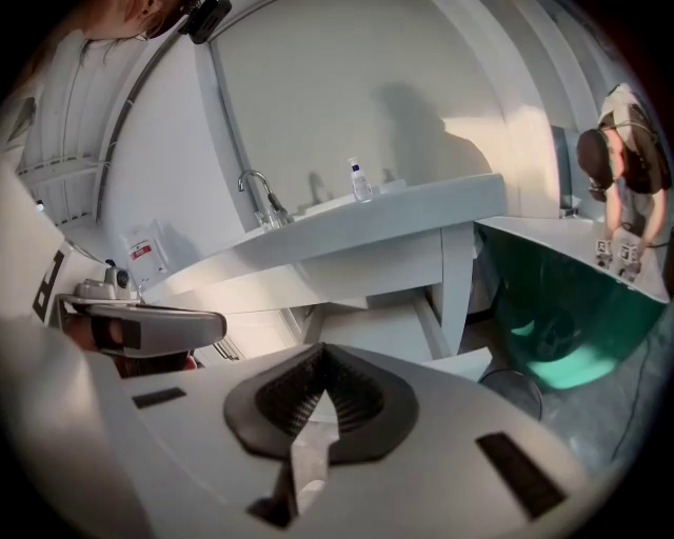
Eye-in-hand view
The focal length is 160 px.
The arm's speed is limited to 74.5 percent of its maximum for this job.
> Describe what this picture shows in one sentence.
A fisheye view past a gripper shows a white counter with a faucet and a bottle, an open drawer below it, and a person leaning over a green tub-like object on the right.
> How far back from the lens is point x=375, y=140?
Approximately 592 mm.
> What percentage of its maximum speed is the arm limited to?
The arm is limited to 74.5 percent of its maximum speed.
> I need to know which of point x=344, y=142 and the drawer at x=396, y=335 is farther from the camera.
It would be point x=344, y=142.
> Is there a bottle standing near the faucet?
Yes, a clear bottle stands to the right of the faucet.
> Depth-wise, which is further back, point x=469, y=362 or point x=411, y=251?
Point x=411, y=251, I'd say.
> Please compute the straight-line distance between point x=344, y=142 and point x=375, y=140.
Just about 139 mm.
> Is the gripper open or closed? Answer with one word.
Closed
